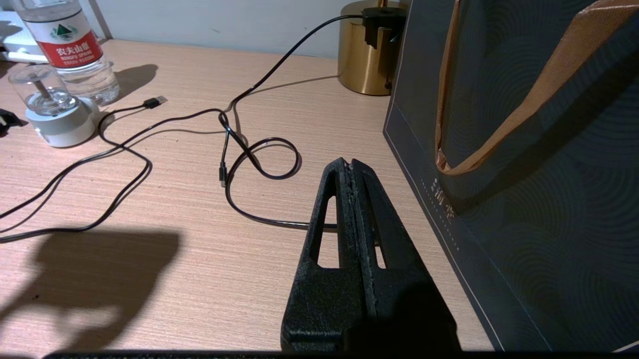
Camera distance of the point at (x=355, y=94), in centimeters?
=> 50.2 cm
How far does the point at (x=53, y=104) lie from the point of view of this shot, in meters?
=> 0.380 m
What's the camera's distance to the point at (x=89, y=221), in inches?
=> 13.0 in
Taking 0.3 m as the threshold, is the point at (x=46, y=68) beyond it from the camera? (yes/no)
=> Yes
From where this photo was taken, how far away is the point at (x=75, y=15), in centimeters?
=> 40.3 cm
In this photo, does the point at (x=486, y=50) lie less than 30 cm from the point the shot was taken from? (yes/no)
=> Yes
